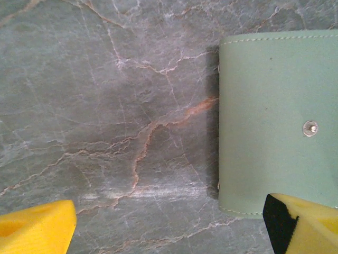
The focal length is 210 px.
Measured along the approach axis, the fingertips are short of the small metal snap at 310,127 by 4 centimetres.
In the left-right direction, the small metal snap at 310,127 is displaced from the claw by 8 centimetres to the right.
